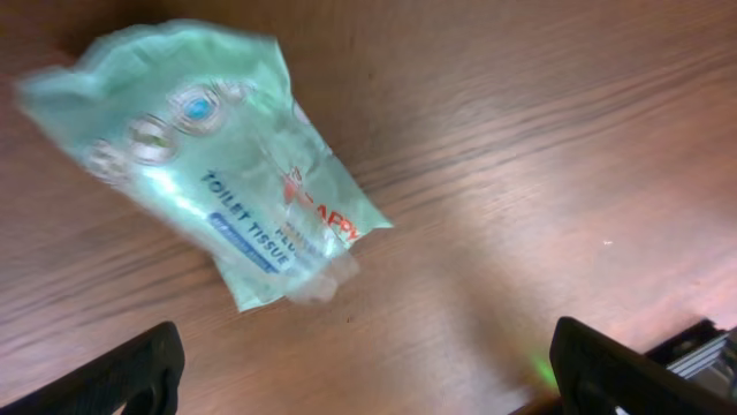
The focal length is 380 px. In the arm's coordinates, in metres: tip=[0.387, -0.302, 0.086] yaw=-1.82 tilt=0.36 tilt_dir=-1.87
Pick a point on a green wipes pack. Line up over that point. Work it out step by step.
Green wipes pack: at (173, 113)
Spot straight below the gripper: (310, 223)
Gap right in the picture ≈ -0.038 m
Gap up in the picture ≈ 0.048 m
Picture right, in the arm's axes = (cos(yaw), sin(yaw)) = (cos(-1.82), sin(-1.82)) = (-0.247, -0.969)
Picture up, in the arm's axes = (-sin(yaw), cos(yaw)) = (0.969, -0.247)
Move = gap right × picture right + gap up × picture up = -0.038 × (-0.247, -0.969) + 0.048 × (0.969, -0.247) = (0.056, 0.025) m
Target = tip + move = (0.387, -0.302) + (0.056, 0.025) = (0.443, -0.277) m
Distance to move = √(0.056² + 0.025²) = 0.061 m
Lined up before moving (within 0.02 m)? 0.061 ≥ 0.02, so no
